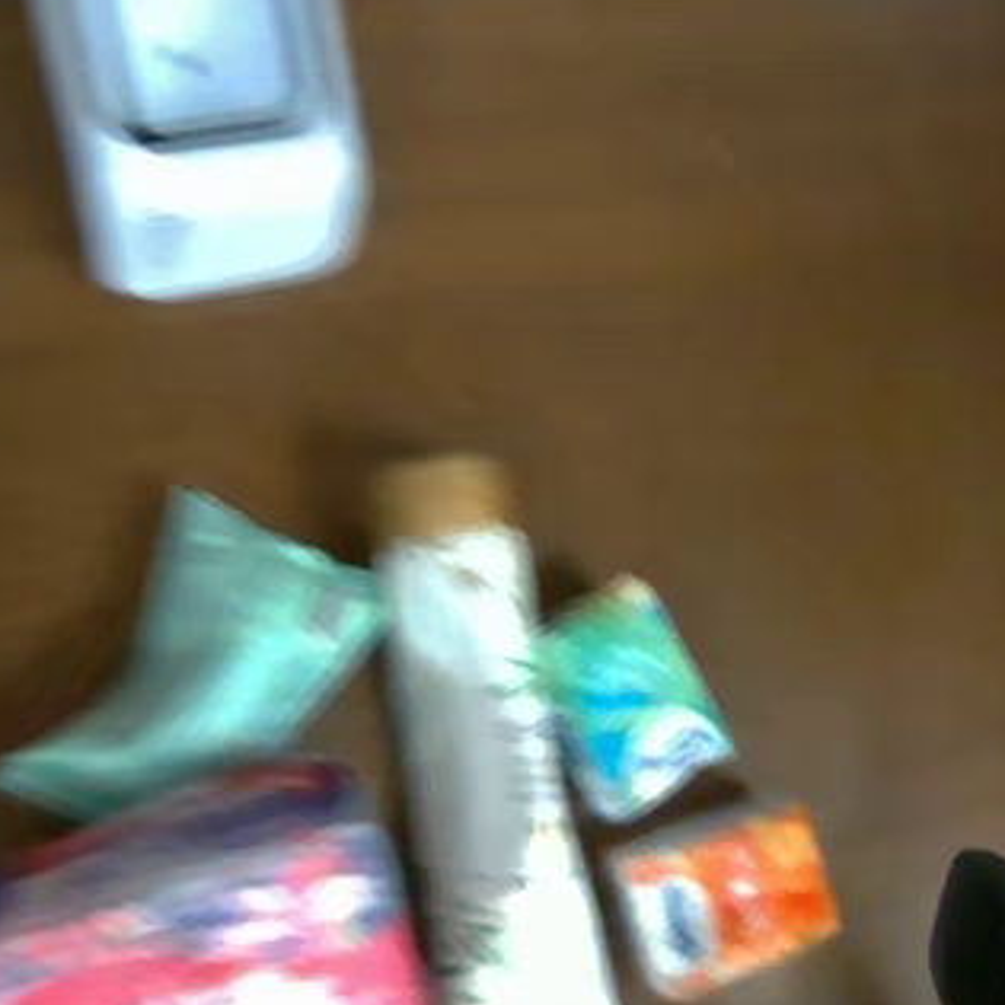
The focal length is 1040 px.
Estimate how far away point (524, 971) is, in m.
0.344
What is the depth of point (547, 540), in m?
0.415
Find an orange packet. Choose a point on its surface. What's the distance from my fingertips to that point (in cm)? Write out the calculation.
Where the fingertips would meet: at (420, 918), depth ≈ 9.5 cm
Orange packet: at (729, 901), depth ≈ 37.6 cm
Forward = object depth − fingertip depth = 37.6 − 9.5 = 28.1 cm
Right of the fingertips ≈ 10.9 cm
Down from the fingertips ≈ 9.3 cm
Total distance = √(forward² + right² + down²) = √(28.1² + 10.9² + 9.3²) = 31.5 cm
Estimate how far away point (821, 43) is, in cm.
50.7
